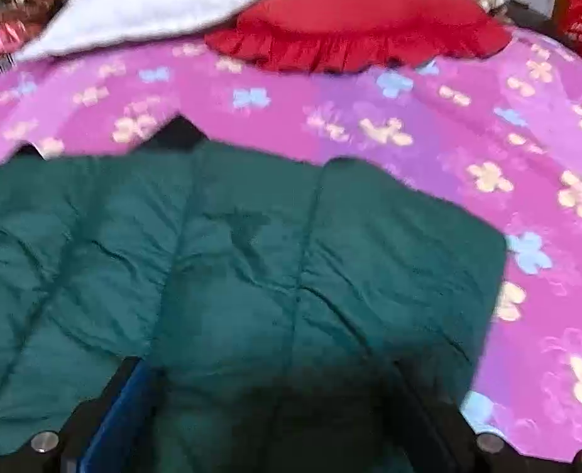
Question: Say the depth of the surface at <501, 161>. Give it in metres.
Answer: Approx. 0.283m

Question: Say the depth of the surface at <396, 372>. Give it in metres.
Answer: Approx. 0.104m

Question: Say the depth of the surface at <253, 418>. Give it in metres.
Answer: Approx. 0.100m

